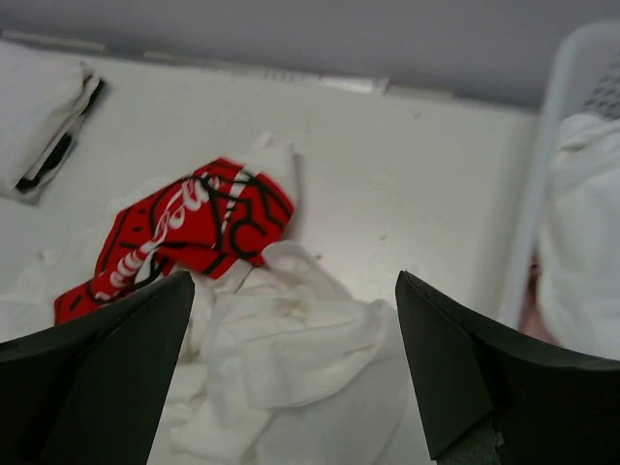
1. Imagine wiping the image blank with a sideways stroke beginning at the left border. Does the white basket located at (542, 194) vanish ahead of the centre point?
No
2. To push the white shirt located at (581, 242) off the nearer of the photo's left and right edges, which side of it do I poke, right or left?
Left
3. To keep the part of the white shirt located at (581, 242) in the shot while discarding one half, right or left, which half goes?
Left
